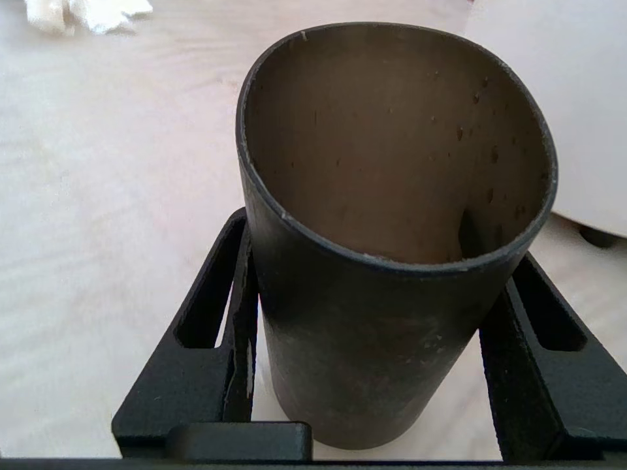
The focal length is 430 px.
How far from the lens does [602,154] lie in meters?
0.224

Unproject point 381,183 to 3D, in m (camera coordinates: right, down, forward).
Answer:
(0.023, -0.018, 0.145)

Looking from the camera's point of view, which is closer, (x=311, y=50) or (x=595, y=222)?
(x=311, y=50)

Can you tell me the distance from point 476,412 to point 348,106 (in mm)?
122

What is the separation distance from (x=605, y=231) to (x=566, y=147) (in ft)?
0.199

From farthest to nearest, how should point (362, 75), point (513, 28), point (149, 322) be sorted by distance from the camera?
1. point (513, 28)
2. point (149, 322)
3. point (362, 75)

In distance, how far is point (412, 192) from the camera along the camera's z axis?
142 millimetres

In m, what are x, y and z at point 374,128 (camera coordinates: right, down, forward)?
(0.019, -0.033, 0.133)

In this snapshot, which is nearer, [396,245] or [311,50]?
[311,50]

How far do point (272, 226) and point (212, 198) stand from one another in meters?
0.142

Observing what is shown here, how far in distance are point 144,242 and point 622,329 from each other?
226 mm

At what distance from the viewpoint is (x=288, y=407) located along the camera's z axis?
0.465 feet

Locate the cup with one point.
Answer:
[360,340]

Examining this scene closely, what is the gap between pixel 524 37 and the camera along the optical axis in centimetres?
22.1

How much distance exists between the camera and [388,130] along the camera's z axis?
0.435ft

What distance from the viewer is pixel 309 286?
0.085 metres

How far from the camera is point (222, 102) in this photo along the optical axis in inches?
10.99

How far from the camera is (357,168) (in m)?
0.143
